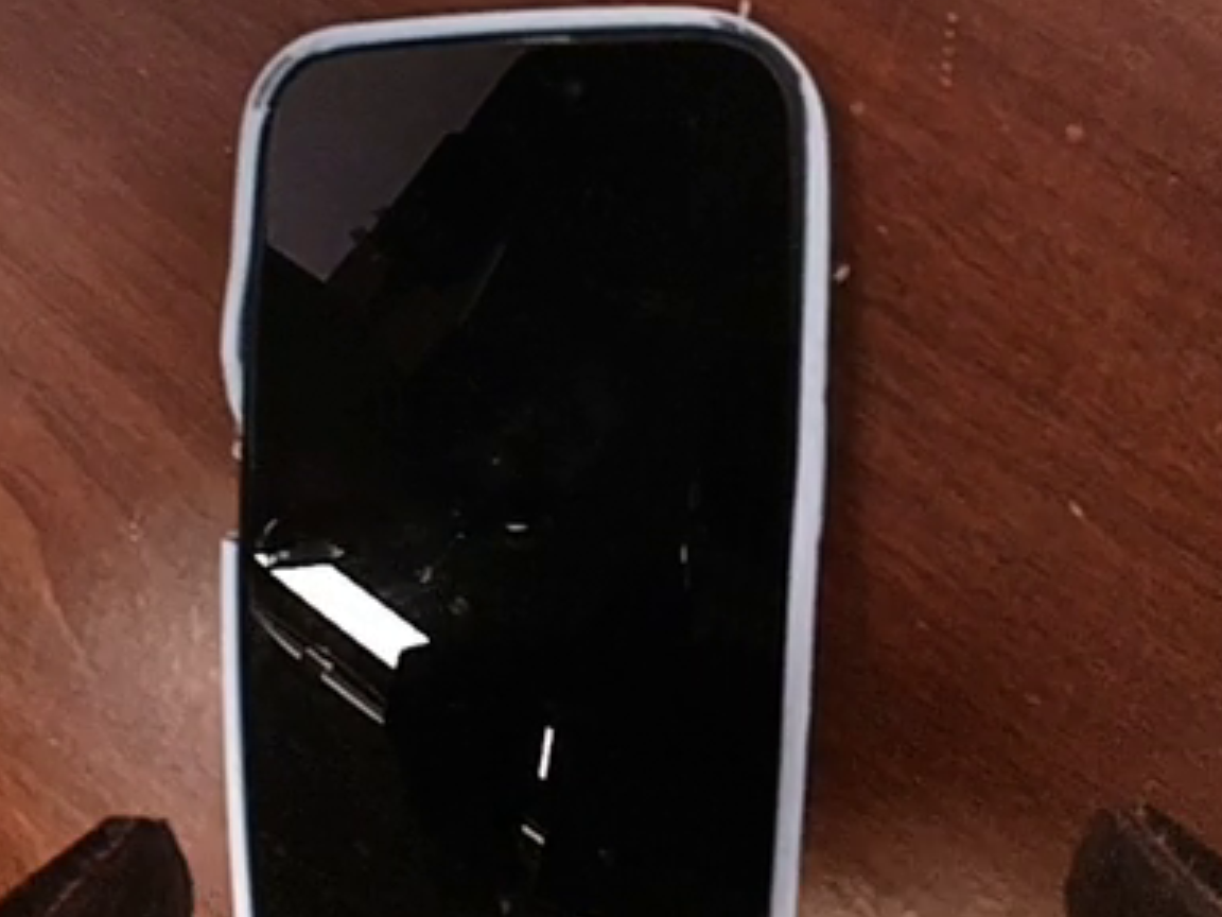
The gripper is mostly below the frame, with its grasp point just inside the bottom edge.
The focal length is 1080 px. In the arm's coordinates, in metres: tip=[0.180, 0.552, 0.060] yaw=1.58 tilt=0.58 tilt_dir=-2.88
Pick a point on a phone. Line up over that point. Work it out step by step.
Phone: pixel (526, 326)
Where the gripper would land: (668, 803)
Offset right in the picture: about -0.016 m
Offset up in the picture: about 0.059 m
Picture right, in the arm's axes = (cos(yaw), sin(yaw)) = (cos(1.58), sin(1.58)) = (-0.009, 1.000)
Picture up, in the arm's axes = (-sin(yaw), cos(yaw)) = (-1.000, -0.009)
Move = offset right * picture right + offset up * picture up = -0.016 * (-0.009, 1.000) + 0.059 * (-1.000, -0.009) = (-0.059, -0.017) m
Target = tip + move = (0.180, 0.552) + (-0.059, -0.017) = (0.121, 0.535) m
Distance to move = sqrt((-0.059)^2 + (-0.017)^2) = 0.061 m
Lined up before moving (within 0.02 m)? 0.061 >= 0.02, so no
